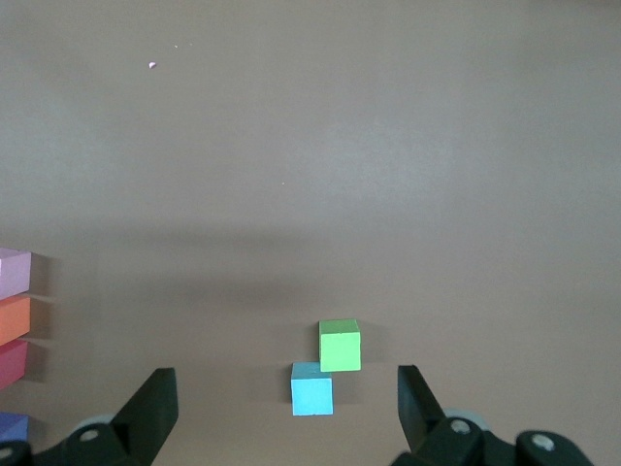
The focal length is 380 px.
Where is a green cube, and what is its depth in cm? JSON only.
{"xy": [340, 335], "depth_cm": 55.7}
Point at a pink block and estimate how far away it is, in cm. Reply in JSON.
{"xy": [14, 261], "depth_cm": 56.7}
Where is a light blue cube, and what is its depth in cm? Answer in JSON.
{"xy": [311, 383], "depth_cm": 56.6}
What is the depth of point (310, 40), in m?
0.565
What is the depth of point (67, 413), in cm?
62.7
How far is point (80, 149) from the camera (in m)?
0.581
